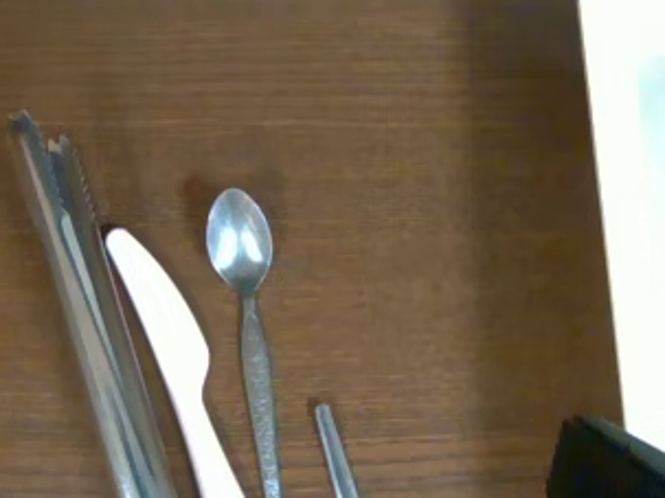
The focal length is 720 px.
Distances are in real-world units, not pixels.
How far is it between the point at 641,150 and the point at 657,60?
0.146 ft

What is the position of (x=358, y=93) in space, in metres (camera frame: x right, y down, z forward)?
(0.012, -0.074, 0.341)

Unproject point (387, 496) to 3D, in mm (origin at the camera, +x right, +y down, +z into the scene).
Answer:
(21, 99, 298)

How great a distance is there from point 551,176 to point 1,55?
0.892ft

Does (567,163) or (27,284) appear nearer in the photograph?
(27,284)

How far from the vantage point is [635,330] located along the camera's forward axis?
0.272m

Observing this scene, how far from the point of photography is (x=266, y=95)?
339 millimetres

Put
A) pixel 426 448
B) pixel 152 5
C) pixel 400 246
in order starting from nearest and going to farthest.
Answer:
pixel 426 448
pixel 400 246
pixel 152 5

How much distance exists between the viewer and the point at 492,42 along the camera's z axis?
0.352 m

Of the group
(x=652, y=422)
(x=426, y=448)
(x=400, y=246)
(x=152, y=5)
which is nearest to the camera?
(x=652, y=422)

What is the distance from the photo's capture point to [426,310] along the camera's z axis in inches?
12.52

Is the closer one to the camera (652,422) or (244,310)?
(652,422)

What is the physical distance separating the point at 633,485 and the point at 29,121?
0.306 m

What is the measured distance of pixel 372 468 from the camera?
0.300m

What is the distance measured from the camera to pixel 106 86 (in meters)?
0.335

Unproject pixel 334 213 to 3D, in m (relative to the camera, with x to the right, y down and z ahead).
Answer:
(0.000, -0.016, 0.326)

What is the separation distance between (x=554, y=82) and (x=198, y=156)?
0.558ft

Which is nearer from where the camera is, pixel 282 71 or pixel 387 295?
pixel 387 295

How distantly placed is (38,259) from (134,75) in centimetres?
10.2

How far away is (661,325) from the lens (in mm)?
320

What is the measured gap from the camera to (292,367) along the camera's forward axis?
30.8cm

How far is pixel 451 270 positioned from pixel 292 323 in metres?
0.072

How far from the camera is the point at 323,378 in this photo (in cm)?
30.8
